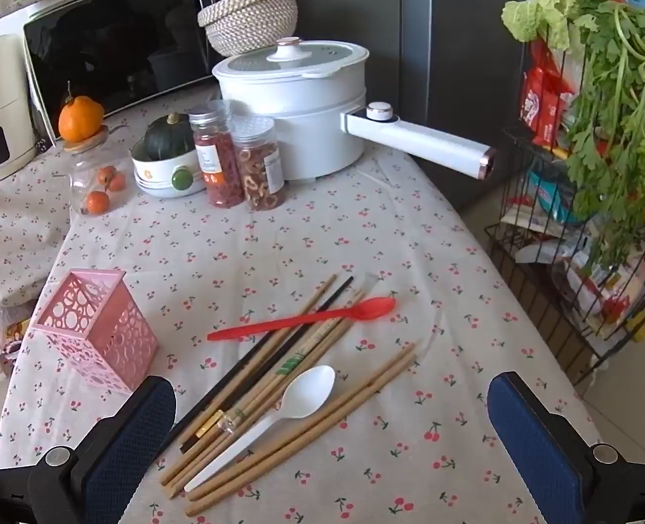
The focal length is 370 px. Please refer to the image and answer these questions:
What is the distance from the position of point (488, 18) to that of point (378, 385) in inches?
30.76

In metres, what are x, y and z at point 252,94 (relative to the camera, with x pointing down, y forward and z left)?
(-0.225, 0.459, 0.096)

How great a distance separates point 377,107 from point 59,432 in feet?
1.783

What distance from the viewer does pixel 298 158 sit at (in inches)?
20.49

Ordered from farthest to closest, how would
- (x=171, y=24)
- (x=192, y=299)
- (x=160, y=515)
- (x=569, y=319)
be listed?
1. (x=171, y=24)
2. (x=569, y=319)
3. (x=192, y=299)
4. (x=160, y=515)

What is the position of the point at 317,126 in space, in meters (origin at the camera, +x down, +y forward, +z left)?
(-0.188, 0.492, 0.007)

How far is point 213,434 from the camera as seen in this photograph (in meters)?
0.283

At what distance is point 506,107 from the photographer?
858 mm

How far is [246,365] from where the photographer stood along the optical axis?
341 mm

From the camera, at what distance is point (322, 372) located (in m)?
0.310

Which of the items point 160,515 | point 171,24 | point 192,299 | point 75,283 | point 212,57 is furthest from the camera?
point 212,57

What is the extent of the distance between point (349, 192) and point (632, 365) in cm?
73.7

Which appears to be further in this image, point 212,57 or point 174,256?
point 212,57

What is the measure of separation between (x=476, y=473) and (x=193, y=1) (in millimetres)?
838

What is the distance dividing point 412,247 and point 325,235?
0.365 ft

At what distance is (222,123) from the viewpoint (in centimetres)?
45.5

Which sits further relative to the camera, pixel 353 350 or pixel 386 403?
pixel 353 350

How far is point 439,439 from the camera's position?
0.867 feet

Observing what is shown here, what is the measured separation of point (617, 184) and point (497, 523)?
1.047 ft

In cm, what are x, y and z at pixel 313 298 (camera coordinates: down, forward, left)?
(3.9, 39.3, 1.0)

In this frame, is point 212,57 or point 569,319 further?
point 212,57

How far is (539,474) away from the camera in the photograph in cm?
5.9

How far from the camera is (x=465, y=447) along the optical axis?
0.255 metres
